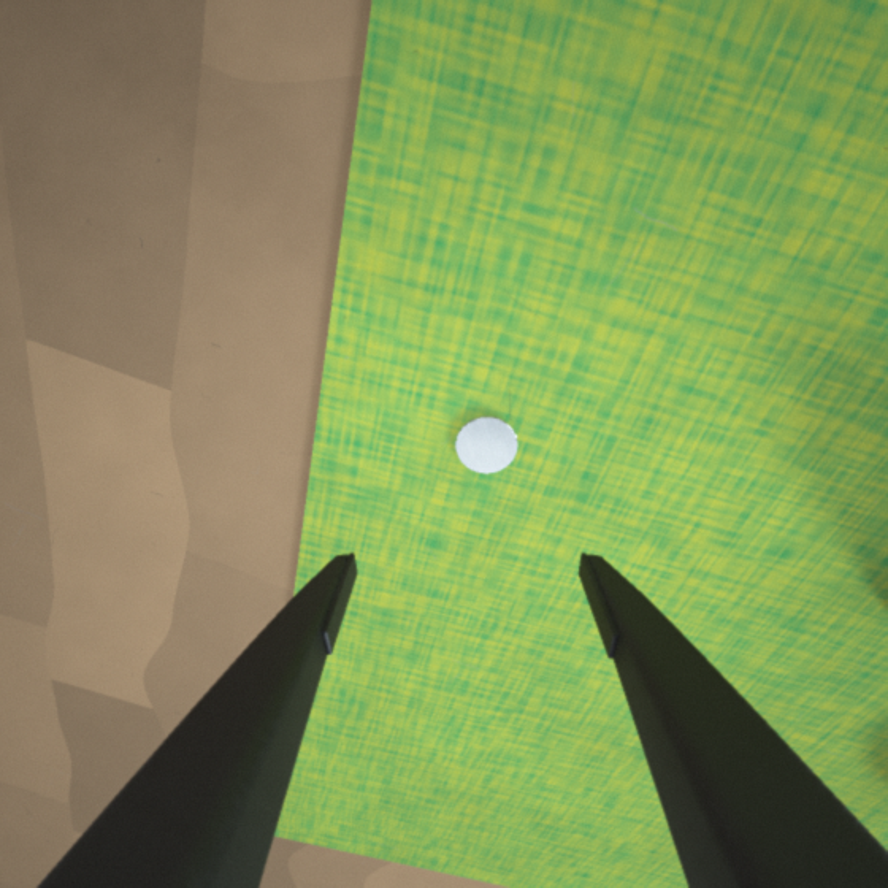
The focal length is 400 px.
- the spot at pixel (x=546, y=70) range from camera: 3.8 inches
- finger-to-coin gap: 1.9 inches
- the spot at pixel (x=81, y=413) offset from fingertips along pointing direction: 2.1 inches
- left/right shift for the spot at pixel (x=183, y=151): 3.2 inches left
